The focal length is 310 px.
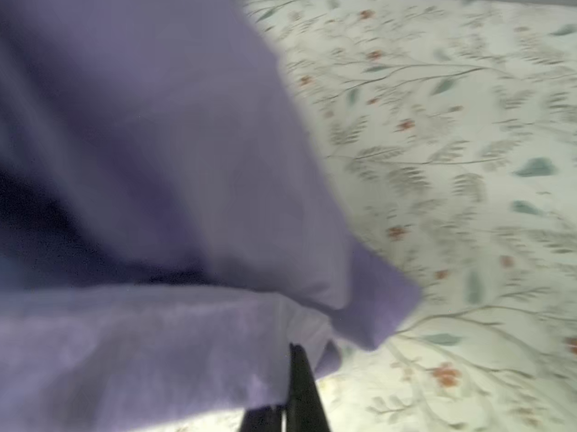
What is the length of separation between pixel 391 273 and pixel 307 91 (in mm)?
232

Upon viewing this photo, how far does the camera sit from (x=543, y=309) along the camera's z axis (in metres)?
0.237

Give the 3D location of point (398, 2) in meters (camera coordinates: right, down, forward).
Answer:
(0.150, -0.274, 0.398)

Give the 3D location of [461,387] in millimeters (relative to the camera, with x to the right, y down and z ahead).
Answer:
(124, 114, 232)

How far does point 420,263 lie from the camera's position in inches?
10.62

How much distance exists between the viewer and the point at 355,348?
0.258 m

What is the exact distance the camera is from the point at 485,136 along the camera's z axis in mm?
298

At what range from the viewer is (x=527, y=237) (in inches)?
10.10

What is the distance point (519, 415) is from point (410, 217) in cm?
14.7

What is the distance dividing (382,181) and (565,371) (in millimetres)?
184

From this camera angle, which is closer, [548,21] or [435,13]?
[548,21]

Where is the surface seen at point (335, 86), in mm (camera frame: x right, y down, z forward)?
(58, -151, 369)

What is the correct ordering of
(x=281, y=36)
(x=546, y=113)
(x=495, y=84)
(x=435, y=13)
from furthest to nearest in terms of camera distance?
(x=281, y=36) → (x=435, y=13) → (x=495, y=84) → (x=546, y=113)

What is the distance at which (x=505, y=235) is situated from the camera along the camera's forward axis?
0.261 metres

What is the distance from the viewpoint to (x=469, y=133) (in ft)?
0.994

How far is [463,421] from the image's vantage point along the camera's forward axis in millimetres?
225

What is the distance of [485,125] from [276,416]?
0.331 metres

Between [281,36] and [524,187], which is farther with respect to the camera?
[281,36]

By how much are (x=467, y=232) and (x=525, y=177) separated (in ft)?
0.240

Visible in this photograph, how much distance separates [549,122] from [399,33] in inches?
7.61

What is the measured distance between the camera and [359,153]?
1.066ft

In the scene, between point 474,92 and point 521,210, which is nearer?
point 521,210

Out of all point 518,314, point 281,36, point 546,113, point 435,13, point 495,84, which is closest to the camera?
point 518,314
